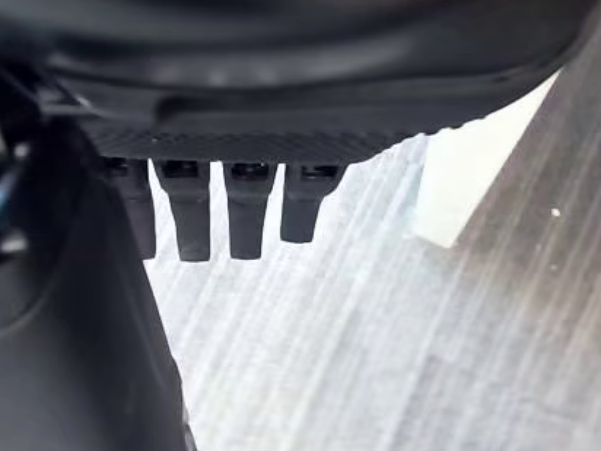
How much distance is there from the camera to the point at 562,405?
564 millimetres

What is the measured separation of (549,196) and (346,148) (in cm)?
59.1

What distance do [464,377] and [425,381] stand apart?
4.7 centimetres

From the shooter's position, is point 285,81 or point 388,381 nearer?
point 285,81

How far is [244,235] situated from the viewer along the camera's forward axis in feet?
0.525

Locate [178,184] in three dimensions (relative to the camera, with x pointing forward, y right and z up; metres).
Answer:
(0.105, -0.030, 0.010)

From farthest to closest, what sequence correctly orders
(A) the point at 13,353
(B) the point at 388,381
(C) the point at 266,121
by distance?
(B) the point at 388,381, (C) the point at 266,121, (A) the point at 13,353

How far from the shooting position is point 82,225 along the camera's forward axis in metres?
0.050

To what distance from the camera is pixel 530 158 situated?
1.990ft

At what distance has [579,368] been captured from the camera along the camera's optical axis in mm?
565

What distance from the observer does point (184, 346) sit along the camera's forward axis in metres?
0.693

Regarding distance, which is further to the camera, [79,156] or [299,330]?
[299,330]

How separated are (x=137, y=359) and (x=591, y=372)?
0.634 metres

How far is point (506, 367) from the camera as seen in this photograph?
0.580m

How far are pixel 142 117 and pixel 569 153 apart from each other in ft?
2.130

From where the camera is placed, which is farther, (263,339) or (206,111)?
(263,339)

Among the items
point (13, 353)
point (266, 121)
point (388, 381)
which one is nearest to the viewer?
point (13, 353)

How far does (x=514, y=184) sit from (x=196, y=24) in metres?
0.624

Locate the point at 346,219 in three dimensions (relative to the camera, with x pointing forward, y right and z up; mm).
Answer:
(644, 64, 9)

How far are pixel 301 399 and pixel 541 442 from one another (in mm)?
288

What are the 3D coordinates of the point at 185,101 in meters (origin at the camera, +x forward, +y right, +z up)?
(0.061, -0.016, 0.018)

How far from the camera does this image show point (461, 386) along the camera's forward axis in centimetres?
58.6

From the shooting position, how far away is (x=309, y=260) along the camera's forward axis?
0.649 meters
